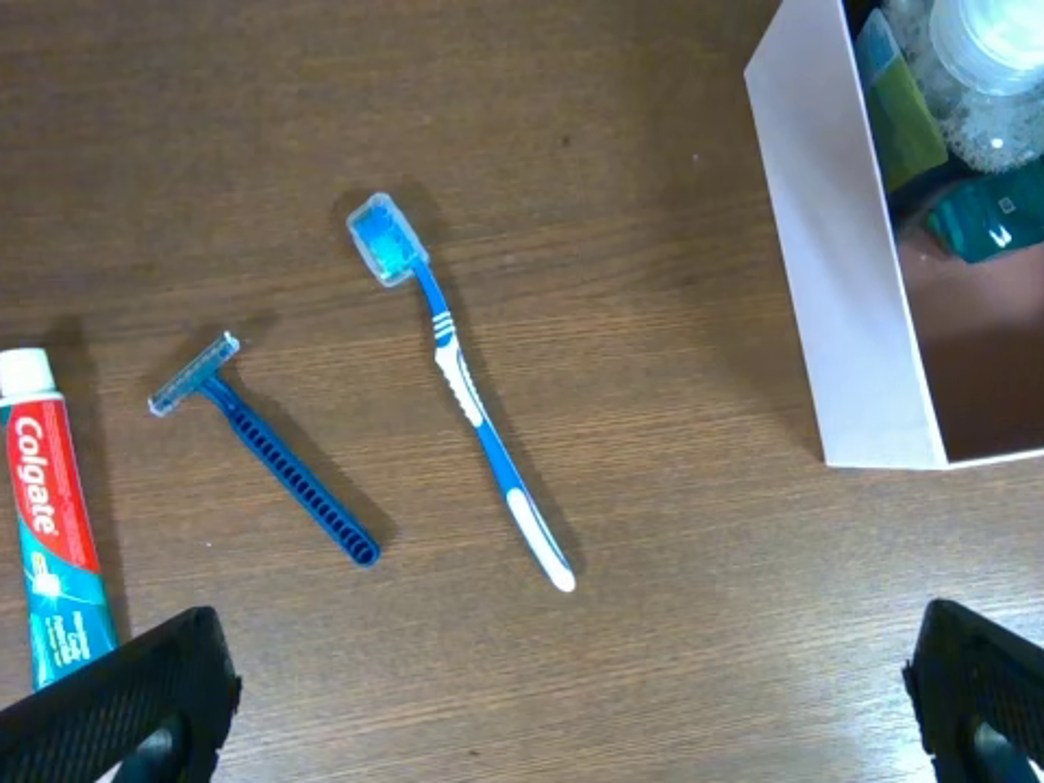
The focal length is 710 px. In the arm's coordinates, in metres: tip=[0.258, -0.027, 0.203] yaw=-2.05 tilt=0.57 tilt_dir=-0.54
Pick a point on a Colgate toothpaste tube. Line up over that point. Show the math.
Colgate toothpaste tube: pixel (70, 618)
Going straight down, the gripper lands at: (555, 527)
Gap right in the image ≈ -0.194 m
Gap up in the image ≈ -0.038 m
Image right, in the arm's axes = (cos(yaw), sin(yaw)) = (cos(-2.05), sin(-2.05)) = (-0.461, -0.887)
Image up, in the arm's axes = (-sin(yaw), cos(yaw)) = (0.887, -0.461)
Move = gap right × image right + gap up × image up = -0.194 × (-0.461, -0.887) + (-0.038) × (0.887, -0.461) = (0.056, 0.190) m
Target = tip + move = (0.258, -0.027) + (0.056, 0.190) = (0.314, 0.163) m
Distance to move = √(0.056² + 0.190²) = 0.198 m
Lined up before the move (within 0.02 m)? 0.198 ≥ 0.02, so no
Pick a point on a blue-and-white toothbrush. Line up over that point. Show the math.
Blue-and-white toothbrush: pixel (386, 238)
Going straight down, the gripper lands at: (555, 527)
Gap right in the image ≈ -0.075 m
Gap up in the image ≈ 0.122 m
Image right, in the arm's axes = (cos(yaw), sin(yaw)) = (cos(-2.05), sin(-2.05)) = (-0.461, -0.887)
Image up, in the arm's axes = (-sin(yaw), cos(yaw)) = (0.887, -0.461)
Move = gap right × image right + gap up × image up = -0.075 × (-0.461, -0.887) + 0.122 × (0.887, -0.461) = (0.143, 0.010) m
Target = tip + move = (0.258, -0.027) + (0.143, 0.010) = (0.401, -0.017) m
Distance to move = √(0.143² + 0.010²) = 0.143 m
Lined up before the move (within 0.02 m)? 0.143 ≥ 0.02, so no
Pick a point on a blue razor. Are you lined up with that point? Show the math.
Blue razor: pixel (196, 379)
Going straight down, the gripper lands at: (555, 527)
Gap right in the image ≈ -0.152 m
Gap up in the image ≈ 0.061 m
Image right, in the arm's axes = (cos(yaw), sin(yaw)) = (cos(-2.05), sin(-2.05)) = (-0.461, -0.887)
Image up, in the arm's axes = (-sin(yaw), cos(yaw)) = (0.887, -0.461)
Move = gap right × image right + gap up × image up = -0.152 × (-0.461, -0.887) + 0.061 × (0.887, -0.461) = (0.124, 0.107) m
Target = tip + move = (0.258, -0.027) + (0.124, 0.107) = (0.382, 0.080) m
Distance to move = √(0.124² + 0.107²) = 0.164 m
Lined up (within 0.02 m)? 0.164 ≥ 0.02, so no
